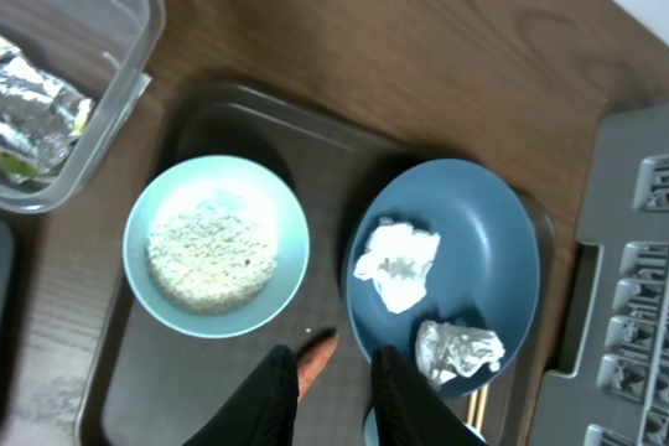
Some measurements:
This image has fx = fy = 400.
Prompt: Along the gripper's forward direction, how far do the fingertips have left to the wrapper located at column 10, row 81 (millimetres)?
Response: That'd be 191 mm.

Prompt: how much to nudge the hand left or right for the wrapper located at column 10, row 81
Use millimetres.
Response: 199 mm to the left, roughly.

